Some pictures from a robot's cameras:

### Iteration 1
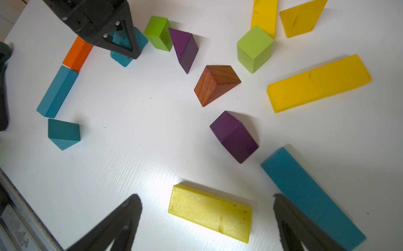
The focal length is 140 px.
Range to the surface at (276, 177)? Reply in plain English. It's about 5.6 in away.
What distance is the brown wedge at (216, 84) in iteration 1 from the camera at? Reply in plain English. Around 6.4 in.
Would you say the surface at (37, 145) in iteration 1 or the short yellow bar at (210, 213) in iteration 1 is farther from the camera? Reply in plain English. The surface at (37, 145) in iteration 1 is the more distant one.

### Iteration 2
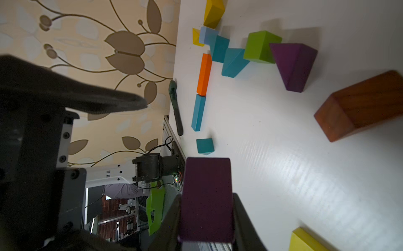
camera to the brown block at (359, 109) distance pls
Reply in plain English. That's 3.8 in.
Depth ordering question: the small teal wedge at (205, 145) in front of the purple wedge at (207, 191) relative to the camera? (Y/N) N
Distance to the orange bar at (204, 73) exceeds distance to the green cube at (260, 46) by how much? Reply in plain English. It's 5.9 in farther away.
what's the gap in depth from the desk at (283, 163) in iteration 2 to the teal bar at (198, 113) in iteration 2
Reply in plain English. Looks like 6.7 in.
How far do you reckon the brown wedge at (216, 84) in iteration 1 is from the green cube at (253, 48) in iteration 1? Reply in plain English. It comes to 2.2 in.
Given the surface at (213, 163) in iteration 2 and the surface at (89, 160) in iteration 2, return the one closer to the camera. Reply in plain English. The surface at (213, 163) in iteration 2 is in front.
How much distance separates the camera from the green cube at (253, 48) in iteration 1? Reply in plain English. 6.3 in or so.
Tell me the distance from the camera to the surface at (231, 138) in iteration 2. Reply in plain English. 9.9 in or so.
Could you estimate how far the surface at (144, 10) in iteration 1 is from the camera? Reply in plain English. It's roughly 10.2 in from the lens.
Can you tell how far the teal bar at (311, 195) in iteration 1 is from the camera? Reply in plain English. It's about 5.2 in away.
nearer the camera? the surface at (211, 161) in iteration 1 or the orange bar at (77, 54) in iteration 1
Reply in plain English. The surface at (211, 161) in iteration 1 is the nearer one.
